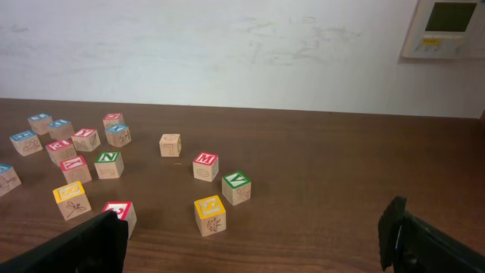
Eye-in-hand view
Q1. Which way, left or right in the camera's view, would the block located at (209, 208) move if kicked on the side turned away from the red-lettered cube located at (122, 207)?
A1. left

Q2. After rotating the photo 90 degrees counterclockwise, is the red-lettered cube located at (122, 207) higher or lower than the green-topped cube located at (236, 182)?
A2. lower

